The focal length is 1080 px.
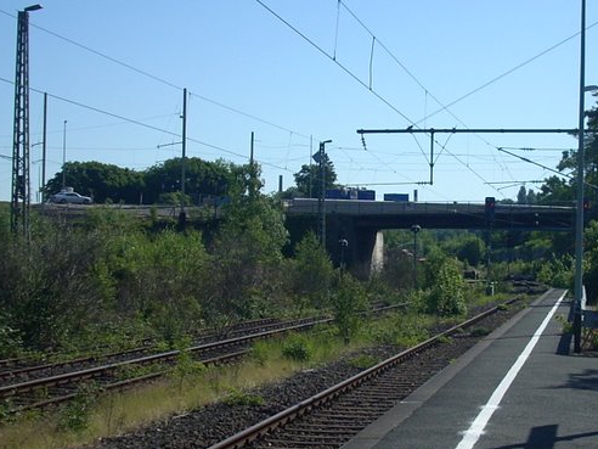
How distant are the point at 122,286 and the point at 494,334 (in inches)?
505

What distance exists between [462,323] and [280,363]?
15.5 m

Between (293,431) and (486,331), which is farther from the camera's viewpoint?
(486,331)

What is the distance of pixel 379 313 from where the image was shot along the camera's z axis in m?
41.3

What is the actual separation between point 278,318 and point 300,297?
8.25 metres

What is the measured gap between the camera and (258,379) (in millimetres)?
19011

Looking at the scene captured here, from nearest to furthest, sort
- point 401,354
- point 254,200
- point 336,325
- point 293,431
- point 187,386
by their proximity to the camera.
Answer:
point 293,431 < point 187,386 < point 401,354 < point 336,325 < point 254,200

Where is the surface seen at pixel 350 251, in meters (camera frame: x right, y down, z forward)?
(3.56, 1.84, 73.90)

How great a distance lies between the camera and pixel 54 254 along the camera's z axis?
25.9 m

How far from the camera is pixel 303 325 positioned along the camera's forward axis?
33.0 metres

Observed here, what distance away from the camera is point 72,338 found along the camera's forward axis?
26.9 m

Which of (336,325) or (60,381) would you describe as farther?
(336,325)

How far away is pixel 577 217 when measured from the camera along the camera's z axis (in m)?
29.8

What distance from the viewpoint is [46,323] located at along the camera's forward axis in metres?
25.9

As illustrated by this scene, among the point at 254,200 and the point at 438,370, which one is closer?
the point at 438,370

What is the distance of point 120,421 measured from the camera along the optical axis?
14262mm

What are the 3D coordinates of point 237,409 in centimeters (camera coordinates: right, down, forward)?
(-85, 258, 1520)

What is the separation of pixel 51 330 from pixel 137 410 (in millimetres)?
11481

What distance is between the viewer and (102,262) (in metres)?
30.7

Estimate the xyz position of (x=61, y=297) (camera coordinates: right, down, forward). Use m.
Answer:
(-5.63, 1.73, 26.16)

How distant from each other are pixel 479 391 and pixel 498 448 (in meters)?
4.79

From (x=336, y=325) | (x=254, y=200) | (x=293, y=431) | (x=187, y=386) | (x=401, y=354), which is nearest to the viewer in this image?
(x=293, y=431)

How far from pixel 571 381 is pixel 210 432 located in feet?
19.3
